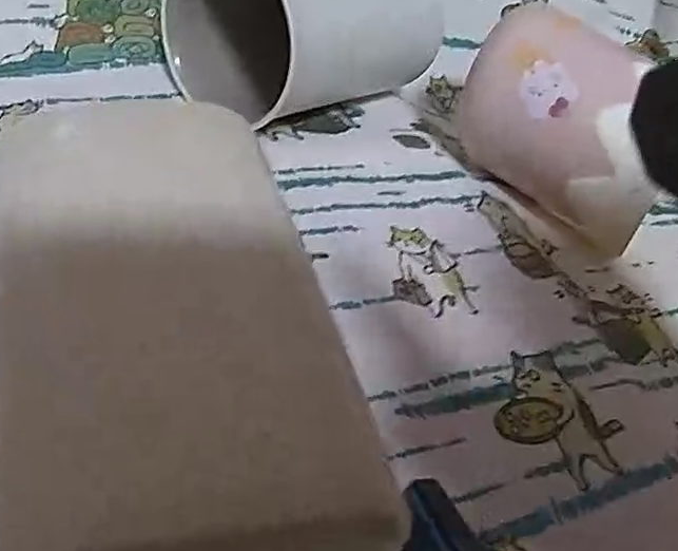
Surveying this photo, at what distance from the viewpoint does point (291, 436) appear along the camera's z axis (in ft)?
0.298

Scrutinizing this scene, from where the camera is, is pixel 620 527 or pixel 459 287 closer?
pixel 620 527

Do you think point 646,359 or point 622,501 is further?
point 646,359

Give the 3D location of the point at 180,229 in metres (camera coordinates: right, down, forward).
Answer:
(-0.028, -0.008, 0.113)

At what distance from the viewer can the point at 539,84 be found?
244 millimetres

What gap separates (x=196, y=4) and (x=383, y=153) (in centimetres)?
10.8

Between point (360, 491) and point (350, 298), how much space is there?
12.4 cm

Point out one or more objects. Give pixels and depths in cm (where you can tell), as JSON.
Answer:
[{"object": "pink cup", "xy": [563, 127], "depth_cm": 24.3}, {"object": "beige cup", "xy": [162, 338], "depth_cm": 9.6}, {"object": "white cup", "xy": [289, 42]}]

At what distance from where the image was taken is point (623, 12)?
0.424 metres

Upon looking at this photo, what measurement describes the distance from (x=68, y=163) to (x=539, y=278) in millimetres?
181

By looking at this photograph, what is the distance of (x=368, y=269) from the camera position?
22.2 cm

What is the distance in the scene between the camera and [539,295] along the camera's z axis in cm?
23.5

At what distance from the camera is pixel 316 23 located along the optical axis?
0.232m

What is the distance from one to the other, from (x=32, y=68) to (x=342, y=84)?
5.77 inches

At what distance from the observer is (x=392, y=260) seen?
23.0cm

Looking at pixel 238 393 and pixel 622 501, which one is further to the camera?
pixel 622 501

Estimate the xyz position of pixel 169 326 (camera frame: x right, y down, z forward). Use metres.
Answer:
(-0.026, 0.008, 0.098)

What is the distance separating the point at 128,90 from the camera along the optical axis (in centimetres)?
27.8
